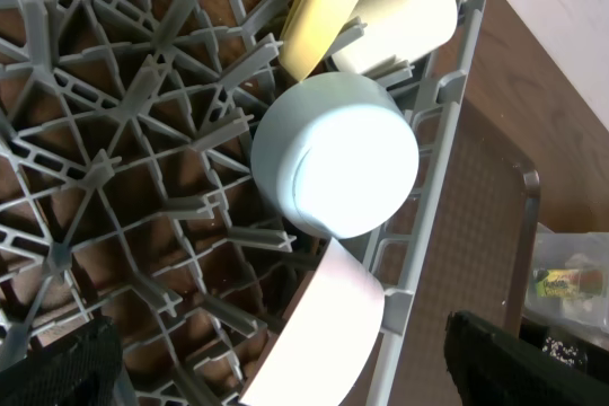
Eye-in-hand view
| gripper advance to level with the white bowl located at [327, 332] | 3.0 inches |
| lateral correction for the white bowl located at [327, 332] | right by 1.1 inches |
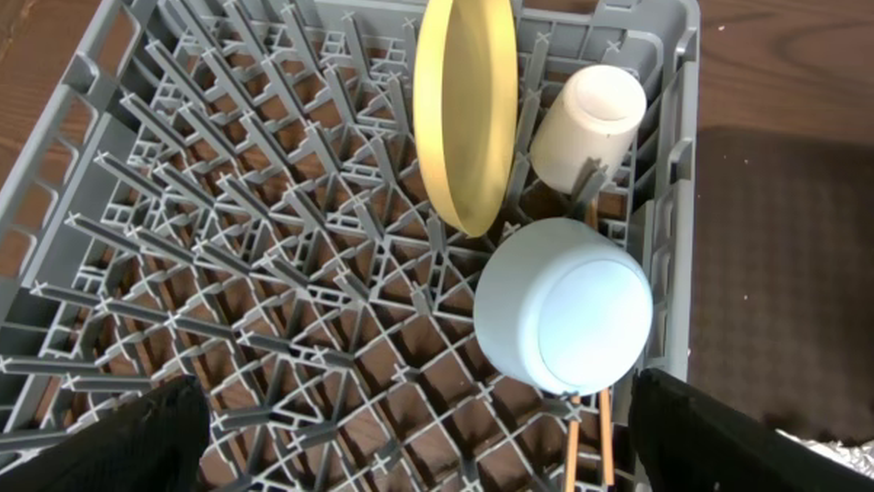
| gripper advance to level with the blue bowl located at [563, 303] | 6.2 inches |
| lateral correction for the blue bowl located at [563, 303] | right by 3.5 inches |
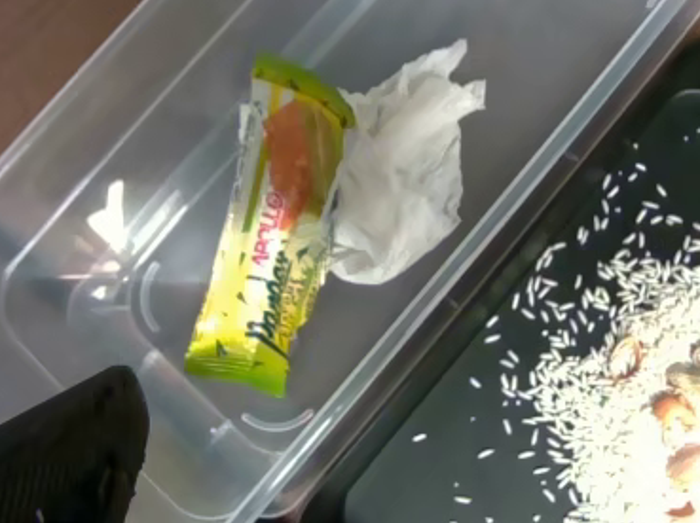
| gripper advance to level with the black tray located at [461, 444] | 4.7 inches |
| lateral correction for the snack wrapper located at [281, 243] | left by 2.4 inches |
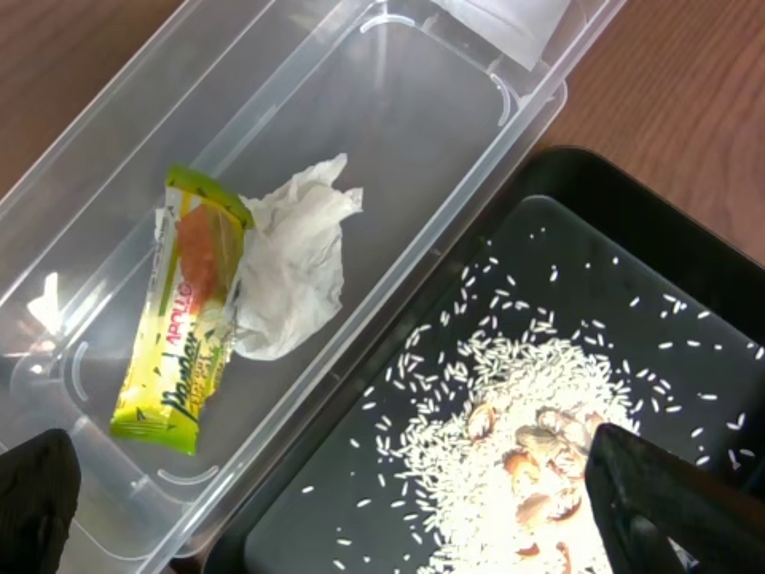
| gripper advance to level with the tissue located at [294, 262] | 6.5 inches |
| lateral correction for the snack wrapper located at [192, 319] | left by 2.4 inches |
